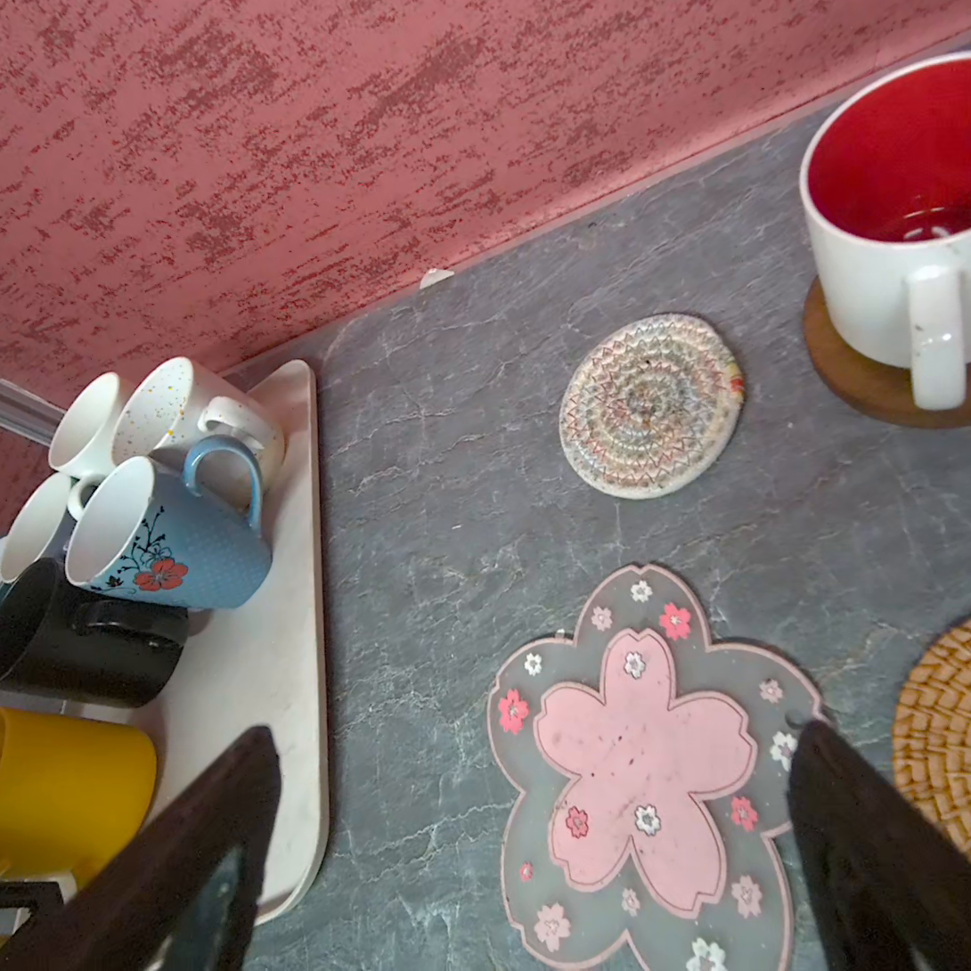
In this wrist-cam shot, is the yellow mug right of the fingers?
Answer: no
Which way is the flower at [550, 917] from the hand, and how far along each of the hand's axes? Round it.
Answer: right 0.01 m, down 0.19 m and forward 0.07 m
In gripper-forward terms, how far away is the yellow mug from the tips? Round it.
Answer: around 0.15 m
